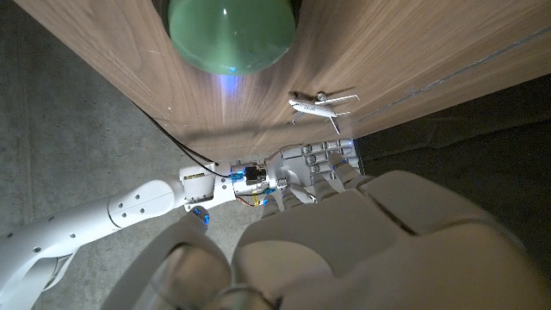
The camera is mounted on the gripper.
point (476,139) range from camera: 49cm
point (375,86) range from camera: 30cm
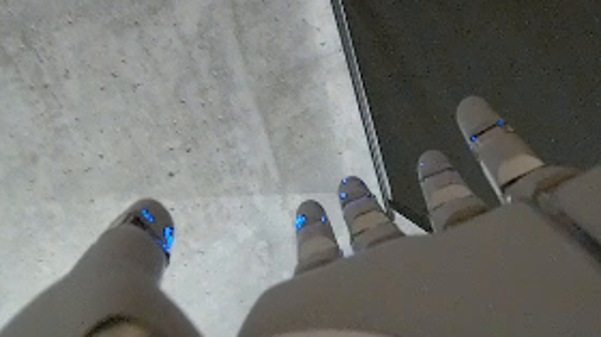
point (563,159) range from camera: 64cm
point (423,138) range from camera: 90cm
